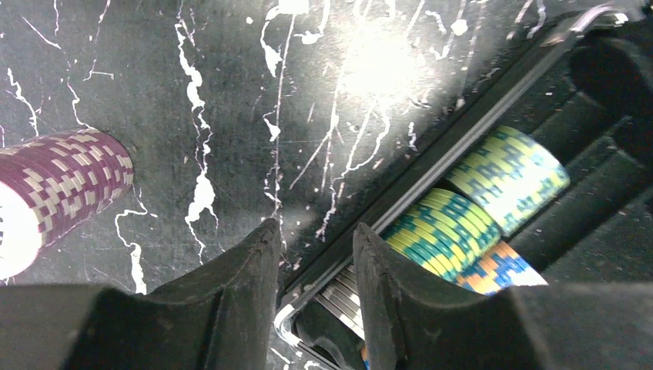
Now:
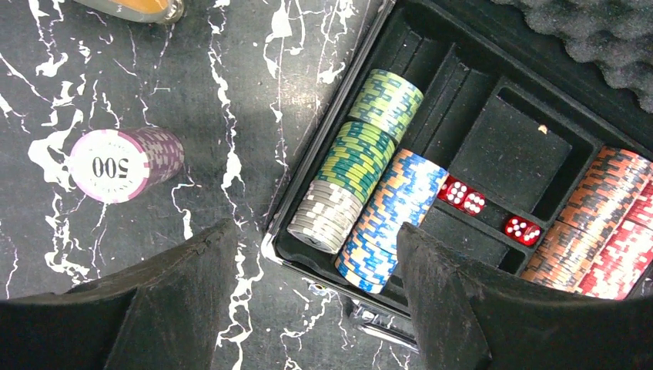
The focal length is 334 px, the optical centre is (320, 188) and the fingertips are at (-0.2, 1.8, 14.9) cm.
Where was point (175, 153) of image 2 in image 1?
[114, 178]
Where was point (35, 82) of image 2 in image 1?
out of view
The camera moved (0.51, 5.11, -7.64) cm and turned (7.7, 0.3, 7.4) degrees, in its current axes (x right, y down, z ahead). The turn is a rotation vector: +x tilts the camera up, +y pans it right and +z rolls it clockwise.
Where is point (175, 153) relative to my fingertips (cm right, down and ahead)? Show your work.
Same point in image 1: (114, 178)
Lens distortion: small
Without the rotation = (114, 178) rotated by (-7.7, -0.3, -7.4) degrees = (113, 250)
Shift in y = 250 − 153 = 97 px
Pixels from centre = 250 − 188 = 62 px
Depth = (focal length × move down − pixels from centre × move ahead) ÷ shift = (334 × 5.11 − 62 × (-7.64)) ÷ 97 = (1706.74 − (-473.68)) ÷ 97 = 2180.42 ÷ 97 = 22.5 cm
Right of the camera = (x − centre x) × depth ÷ focal length = (175 − 320) × 22.5 ÷ 334 = -9.8 cm
Down from the camera = (y − centre y) × depth ÷ focal length = (153 − 188) × 22.5 ÷ 334 = -2.4 cm
From the fingertips = (right, down, depth) − fingertips = (-9.8, -2.4, 22.5) − (-0.2, 1.8, 14.9) = (-9.6, -4.2, 7.6) cm
Is that point where the fingertips would close? no
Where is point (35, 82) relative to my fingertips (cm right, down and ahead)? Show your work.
Same point in image 1: out of view, so can't triangulate
Estimated depth ≈ 22.2 cm
Right of the camera ≈ -19.3 cm
Down from the camera ≈ -7.1 cm
From the fingertips = (right, down, depth) − fingertips = (-19.3, -7.1, 22.2) − (-0.2, 1.8, 14.9) = (-19.1, -8.9, 7.3) cm
Is that point where the fingertips would close? no
